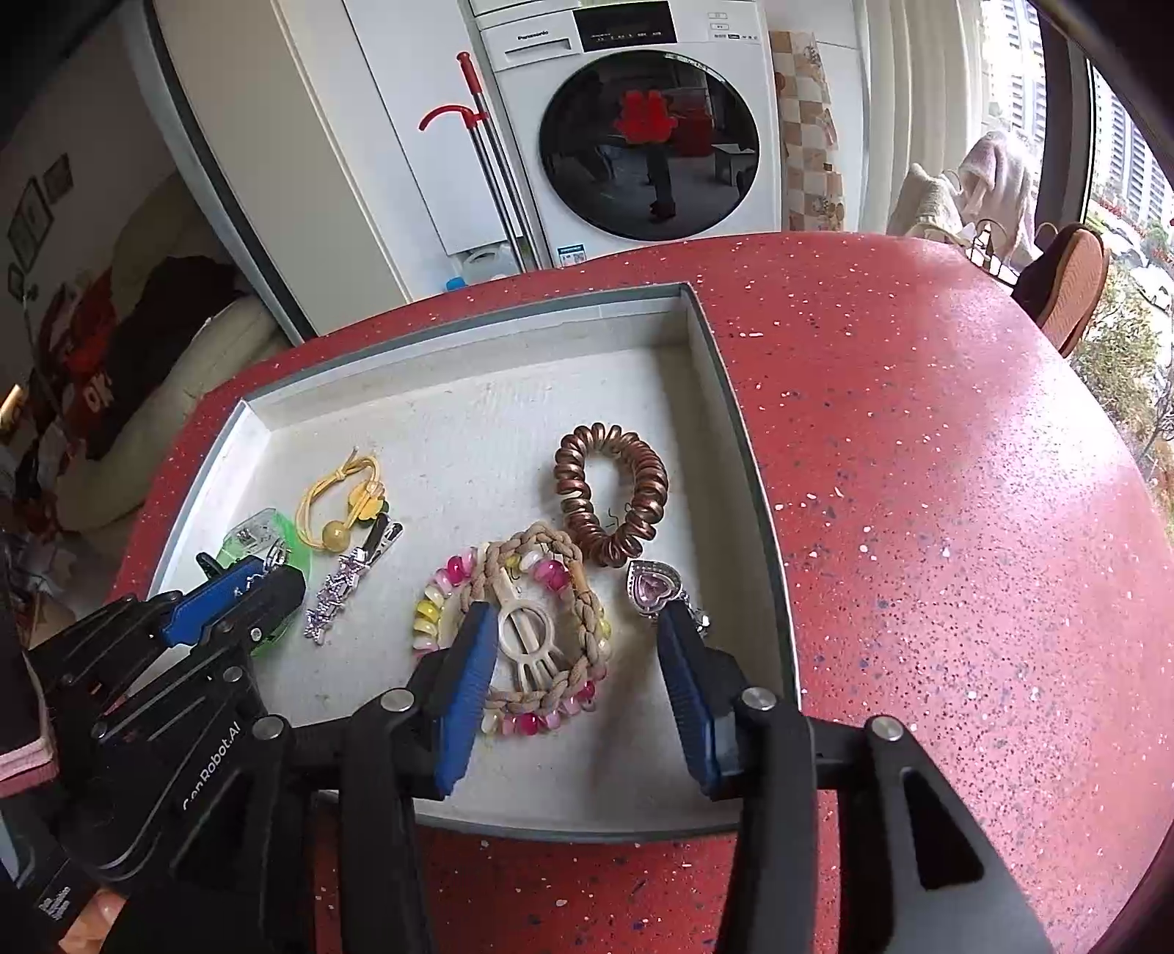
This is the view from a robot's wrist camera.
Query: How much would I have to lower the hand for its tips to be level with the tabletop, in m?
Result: 0.019 m
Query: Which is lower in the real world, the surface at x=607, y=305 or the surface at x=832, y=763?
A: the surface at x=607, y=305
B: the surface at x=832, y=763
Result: A
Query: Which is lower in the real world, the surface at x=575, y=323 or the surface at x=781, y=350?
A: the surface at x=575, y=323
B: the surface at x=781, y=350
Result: B
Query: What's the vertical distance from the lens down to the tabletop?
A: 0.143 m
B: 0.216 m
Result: A
